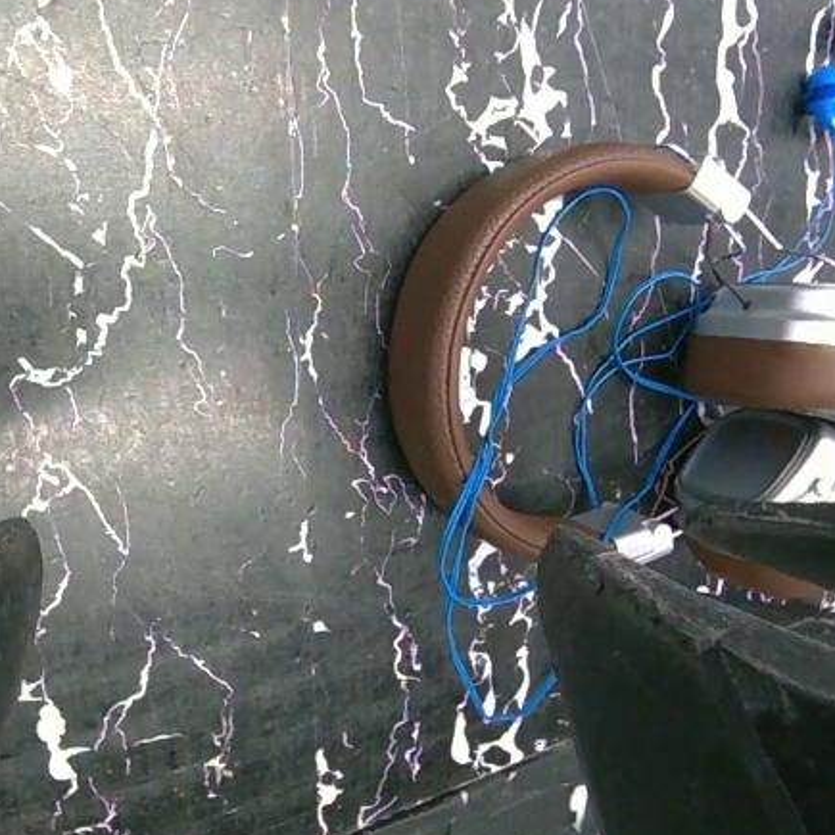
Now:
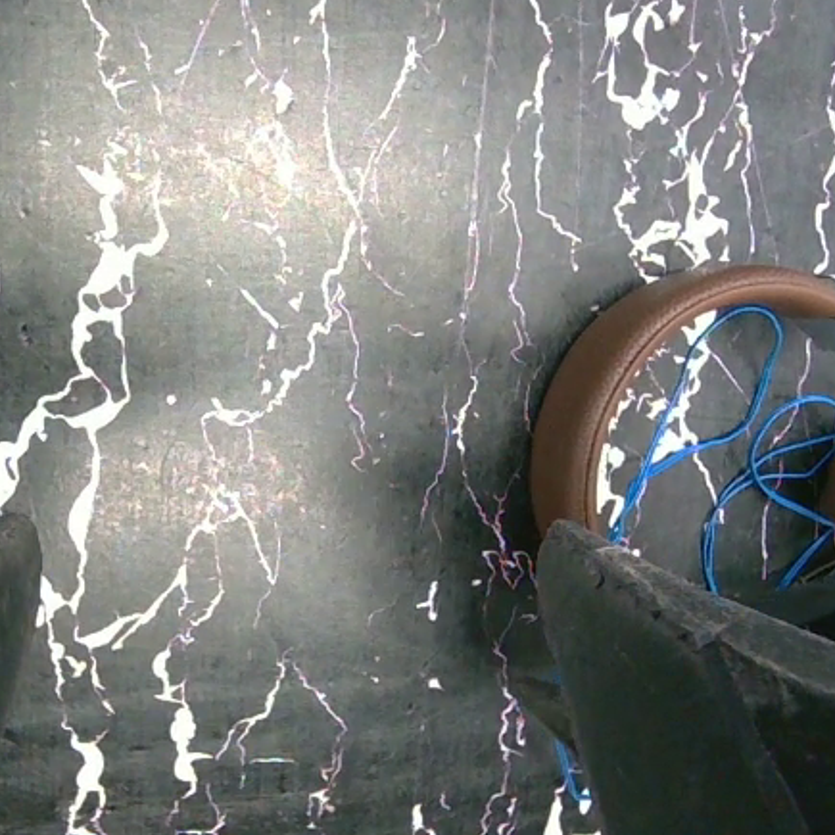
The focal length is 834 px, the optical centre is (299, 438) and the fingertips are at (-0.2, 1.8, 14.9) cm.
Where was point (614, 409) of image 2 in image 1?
[469, 314]
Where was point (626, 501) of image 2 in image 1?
[494, 406]
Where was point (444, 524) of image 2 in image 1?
[306, 459]
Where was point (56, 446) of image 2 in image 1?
out of view
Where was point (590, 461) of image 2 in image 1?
[448, 376]
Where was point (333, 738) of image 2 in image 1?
[220, 702]
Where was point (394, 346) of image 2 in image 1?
[222, 271]
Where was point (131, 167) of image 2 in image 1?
out of view
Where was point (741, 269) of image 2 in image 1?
[581, 149]
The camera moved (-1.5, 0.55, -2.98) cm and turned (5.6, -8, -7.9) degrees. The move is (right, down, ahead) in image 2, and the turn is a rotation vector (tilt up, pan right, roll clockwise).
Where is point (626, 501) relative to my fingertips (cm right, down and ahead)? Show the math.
In image 1: (494, 406)
Lens distortion: small, but the parallax is too slight for a reliable depth
Estimated depth ~ 33.0 cm
Right of the camera = (x - centre x) * depth / focal length = (626 - 299) * 33.0 / 834 = 12.9 cm
Down from the camera = (y - centre y) * depth / focal length = (501 - 438) * 33.0 / 834 = 2.5 cm
Offset = (right, down, depth) - fingertips = (12.9, 2.5, 33.0) - (-0.2, 1.8, 14.9) = (13.1, 0.7, 18.1) cm
Would the fingertips close on that exact spot? no
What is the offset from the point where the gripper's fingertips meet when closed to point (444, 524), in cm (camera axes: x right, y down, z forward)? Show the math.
In image 1: (306, 459)
Lens distortion: small
Without the rotation = (306, 459) rotated by (-5.6, 8, 7.9) degrees = (415, 550)
Shift in x = 415 - 444 = -29 px
Pixels from centre = 415 - 299 = 116 px
Depth = (focal length * move right - pixels from centre * move ahead) / shift = (834 * (-1.5) - 116 * (-2.98)) / (-29) = (-1251 - (-345.68)) / (-29) = -905.32 / (-29) = 31.2 cm
Right of the camera = (x - centre x) * depth / focal length = (444 - 299) * 31.2 / 834 = 5.4 cm
Down from the camera = (y - centre y) * depth / focal length = (524 - 438) * 31.2 / 834 = 3.2 cm
Offset = (right, down, depth) - fingertips = (5.4, 3.2, 31.2) - (-0.2, 1.8, 14.9) = (5.6, 1.4, 16.3) cm
Would the fingertips close on that exact spot? no
